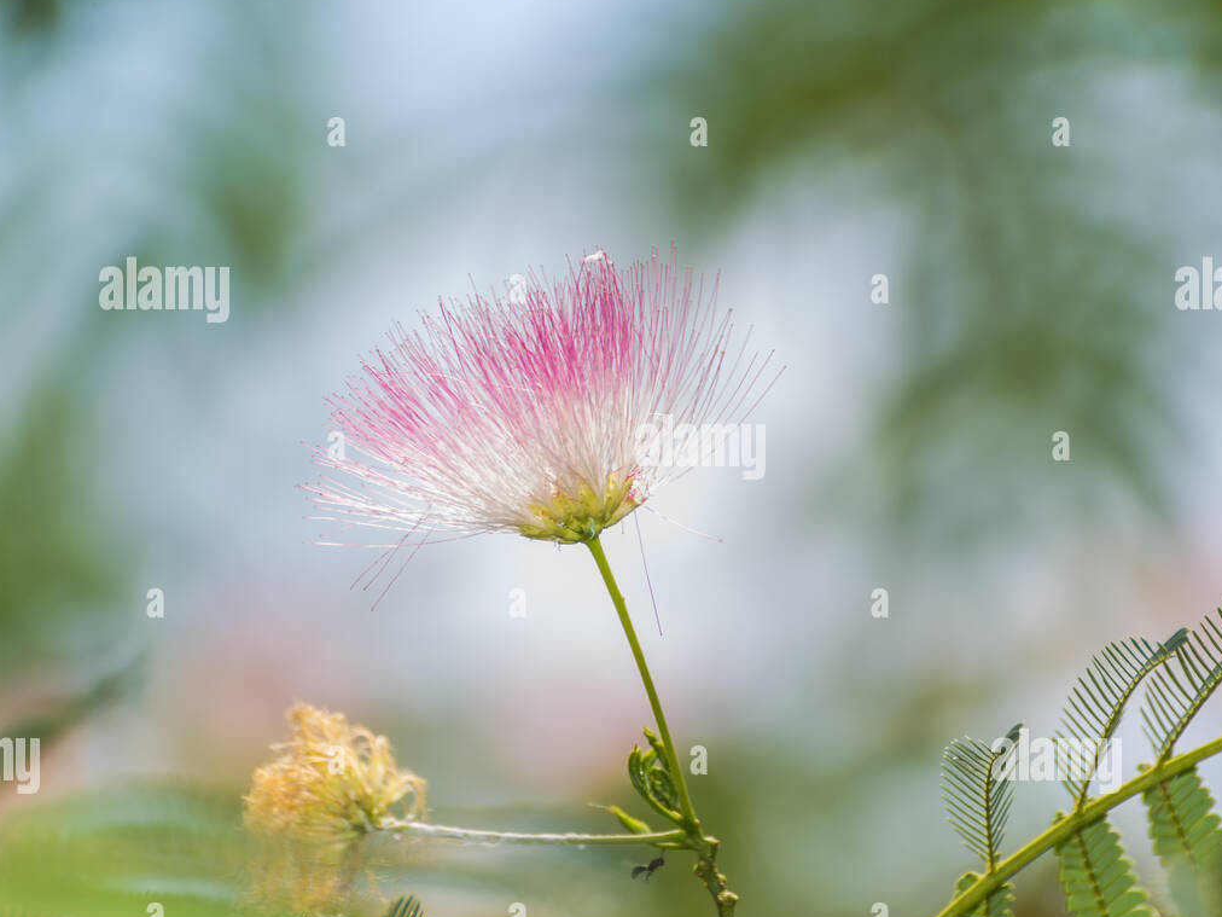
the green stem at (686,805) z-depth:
0.138 metres
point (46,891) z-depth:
0.114 metres
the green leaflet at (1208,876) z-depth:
0.137 metres
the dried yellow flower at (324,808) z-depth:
0.165 metres
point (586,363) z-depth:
0.170 metres
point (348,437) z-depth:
0.174 metres
